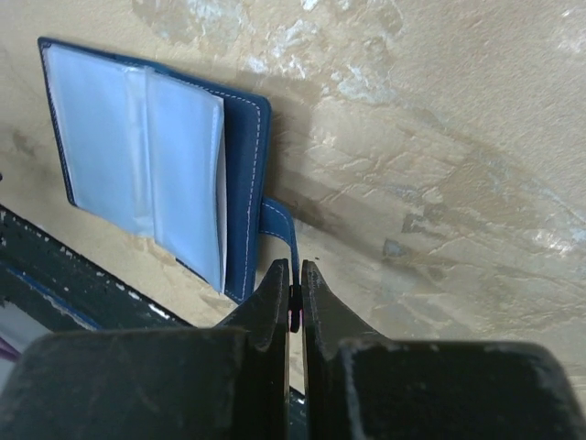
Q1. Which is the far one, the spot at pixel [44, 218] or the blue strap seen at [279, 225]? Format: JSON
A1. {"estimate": "spot at pixel [44, 218]"}

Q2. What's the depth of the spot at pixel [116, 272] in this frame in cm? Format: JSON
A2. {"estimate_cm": 26.1}

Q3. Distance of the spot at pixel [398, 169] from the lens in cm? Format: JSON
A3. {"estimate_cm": 14.4}

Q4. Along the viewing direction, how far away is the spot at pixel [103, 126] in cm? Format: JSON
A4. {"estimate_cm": 18.8}

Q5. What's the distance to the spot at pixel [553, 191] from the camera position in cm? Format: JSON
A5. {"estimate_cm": 12.4}

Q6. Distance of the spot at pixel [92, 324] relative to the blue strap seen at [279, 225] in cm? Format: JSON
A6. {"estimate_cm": 22.9}

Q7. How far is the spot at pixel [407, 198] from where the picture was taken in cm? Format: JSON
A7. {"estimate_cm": 14.7}

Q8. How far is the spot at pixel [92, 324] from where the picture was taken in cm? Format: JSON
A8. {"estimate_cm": 29.6}

